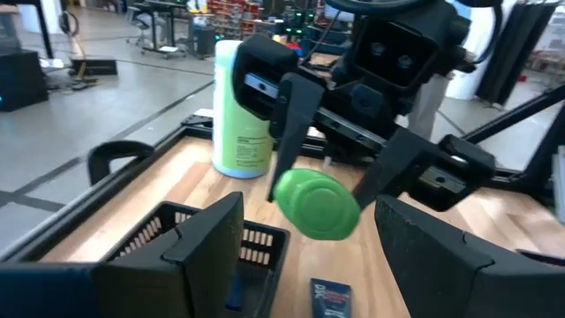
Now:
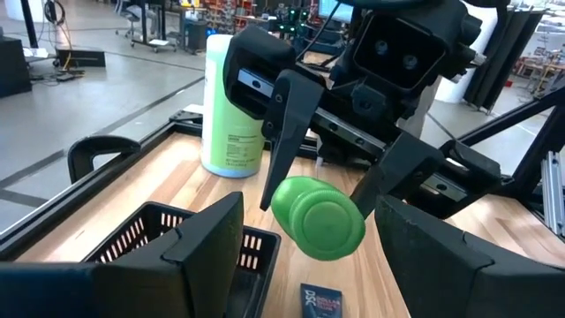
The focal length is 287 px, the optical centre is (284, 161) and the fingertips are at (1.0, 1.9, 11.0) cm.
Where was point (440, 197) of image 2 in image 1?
[440, 189]
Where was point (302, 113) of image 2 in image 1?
[304, 112]
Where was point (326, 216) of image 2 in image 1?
[320, 200]
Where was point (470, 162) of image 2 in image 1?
[466, 155]
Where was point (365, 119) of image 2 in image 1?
[365, 117]
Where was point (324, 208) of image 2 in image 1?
[319, 194]
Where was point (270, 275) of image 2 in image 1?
[279, 270]
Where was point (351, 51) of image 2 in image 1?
[350, 53]
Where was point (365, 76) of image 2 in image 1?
[363, 76]
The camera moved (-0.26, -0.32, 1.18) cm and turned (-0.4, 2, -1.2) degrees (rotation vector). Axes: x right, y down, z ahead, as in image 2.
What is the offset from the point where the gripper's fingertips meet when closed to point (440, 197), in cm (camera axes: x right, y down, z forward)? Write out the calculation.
Match in image 1: (440, 189)
Lens distortion: small
With the camera's turn undone = (440, 189) rotated by (0.4, -2, 1.2) degrees = (427, 190)
Disparity in x = 427 − 440 = -13 px
Pixels from centre = 427 − 284 = 143 px
Depth = (focal length × move right − pixels from centre × move ahead) / disparity = (287 × (-0.26) − 143 × 1.18) / (-13) = (-74.62 − 168.74) / (-13) = -243.36 / (-13) = 18.7 cm
Right of the camera ≈ 10.3 cm
Down from the camera ≈ 2.4 cm
Offset = (right, down, depth) − fingertips = (10.3, 2.4, 18.7) − (1.0, 1.9, 11.0) = (9.3, 0.5, 7.7) cm
Would closing now pinch that exact spot? no
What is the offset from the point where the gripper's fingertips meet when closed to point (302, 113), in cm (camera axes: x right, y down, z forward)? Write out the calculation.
Match in image 1: (304, 112)
Lens distortion: small
With the camera's turn undone = (304, 112) rotated by (0.4, -2, 1.2) degrees = (295, 110)
Disparity in x = 295 − 302 = -7 px, too small to triangulate
Estimated depth ≈ 16.8 cm
Right of the camera = (x − centre x) × depth / focal length = (302 − 284) × 16.8 / 287 = 1.1 cm
Down from the camera = (y − centre y) × depth / focal length = (113 − 161) × 16.8 / 287 = -2.8 cm
Offset = (right, down, depth) − fingertips = (1.1, -2.8, 16.8) − (1.0, 1.9, 11.0) = (0.1, -4.7, 5.8) cm
Would closing now pinch that exact spot? no
